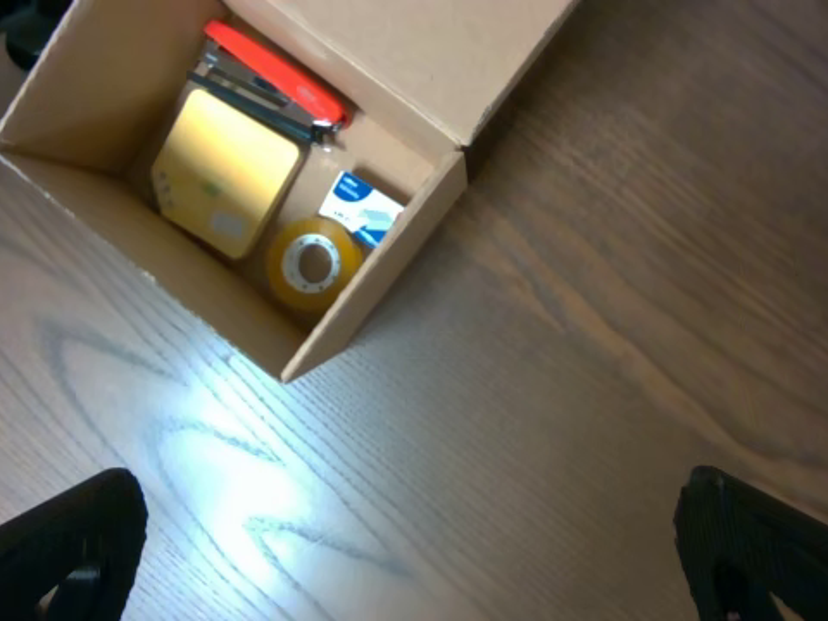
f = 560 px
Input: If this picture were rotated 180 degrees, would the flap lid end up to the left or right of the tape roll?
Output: Left.
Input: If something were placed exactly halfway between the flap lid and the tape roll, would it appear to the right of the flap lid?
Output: No.
